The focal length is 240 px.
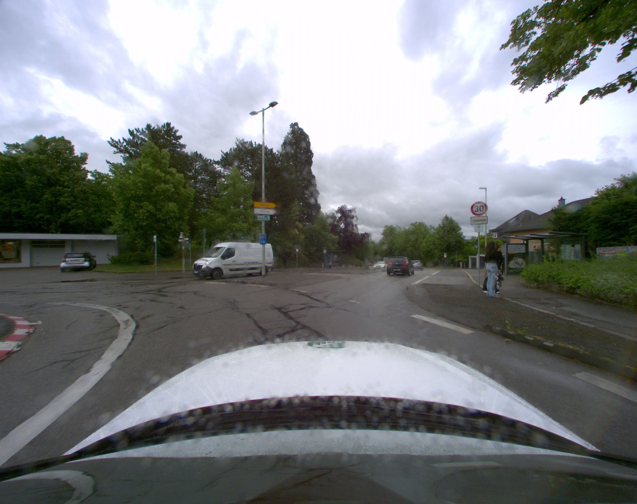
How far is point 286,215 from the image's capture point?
106ft

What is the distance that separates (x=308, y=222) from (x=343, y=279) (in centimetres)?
3226

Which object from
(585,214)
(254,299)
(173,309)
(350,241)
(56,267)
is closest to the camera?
(173,309)

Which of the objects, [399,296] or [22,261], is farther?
[22,261]

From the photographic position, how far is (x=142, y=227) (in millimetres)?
20766

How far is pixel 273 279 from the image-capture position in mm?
13532

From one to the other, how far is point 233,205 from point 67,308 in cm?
2105

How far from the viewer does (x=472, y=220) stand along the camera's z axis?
9.86m

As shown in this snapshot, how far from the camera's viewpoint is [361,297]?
8.28 meters

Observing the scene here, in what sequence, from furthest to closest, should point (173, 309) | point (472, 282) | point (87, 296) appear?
point (472, 282) → point (87, 296) → point (173, 309)

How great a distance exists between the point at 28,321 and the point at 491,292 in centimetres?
1202

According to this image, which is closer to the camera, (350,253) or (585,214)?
(585,214)

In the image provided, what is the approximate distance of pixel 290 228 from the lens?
31588 mm

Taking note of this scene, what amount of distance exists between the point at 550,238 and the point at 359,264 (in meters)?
37.2

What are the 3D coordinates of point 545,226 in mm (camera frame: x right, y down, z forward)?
(15617, -1640, 16691)

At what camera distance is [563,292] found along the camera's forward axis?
7.19m

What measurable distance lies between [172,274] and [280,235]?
1485 centimetres

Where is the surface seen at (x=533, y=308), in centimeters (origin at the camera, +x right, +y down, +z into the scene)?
(516, 139, 584)

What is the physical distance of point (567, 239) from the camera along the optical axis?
15504mm

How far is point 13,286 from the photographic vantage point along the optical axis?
12837mm

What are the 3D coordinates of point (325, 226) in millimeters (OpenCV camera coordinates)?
(447, -3950, 38956)

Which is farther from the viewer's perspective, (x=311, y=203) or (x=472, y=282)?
(x=311, y=203)

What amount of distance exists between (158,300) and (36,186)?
40.8 meters
